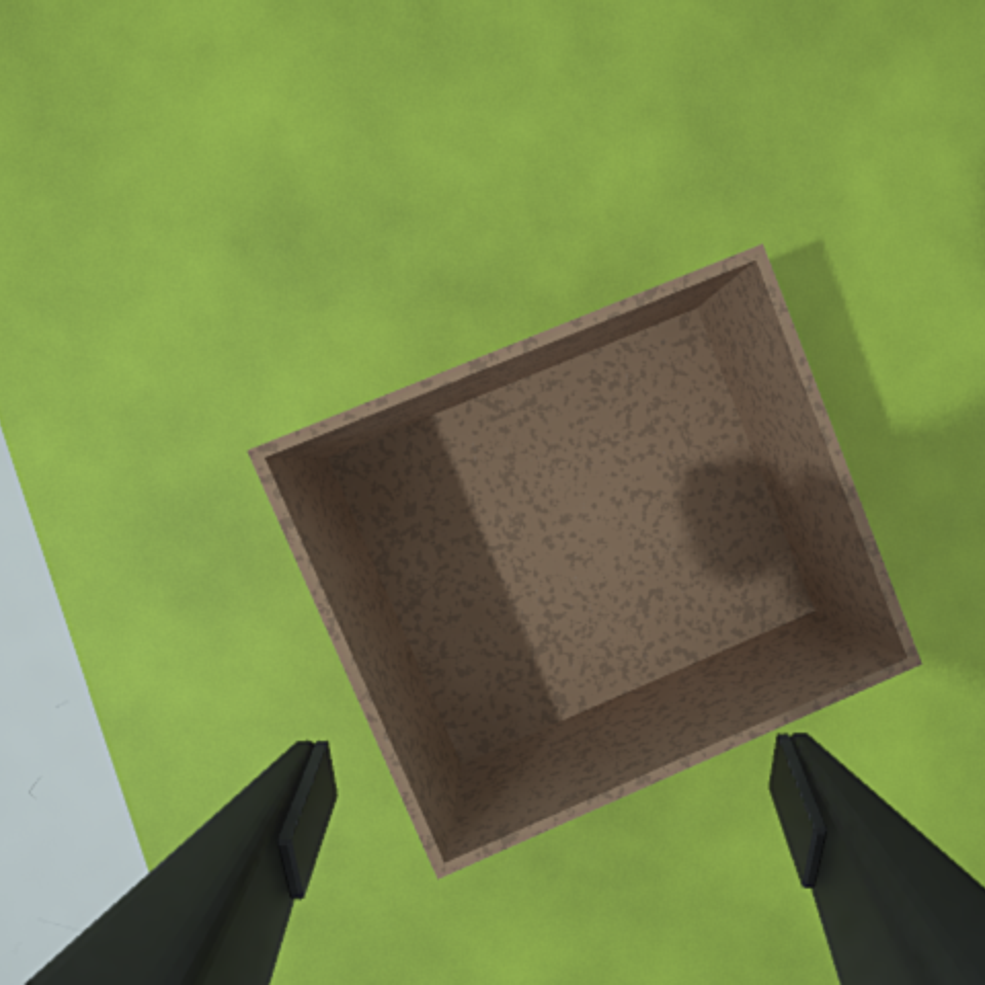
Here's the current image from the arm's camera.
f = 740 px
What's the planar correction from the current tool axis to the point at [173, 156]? left 4.6 inches, then up 3.0 inches
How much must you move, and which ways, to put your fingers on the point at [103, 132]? left 5.4 inches, then up 3.3 inches, then forward 7.1 inches
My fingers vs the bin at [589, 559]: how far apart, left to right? right 0.5 inches
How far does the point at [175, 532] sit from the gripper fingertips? 7.2 inches
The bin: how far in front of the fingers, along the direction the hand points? 5.2 inches
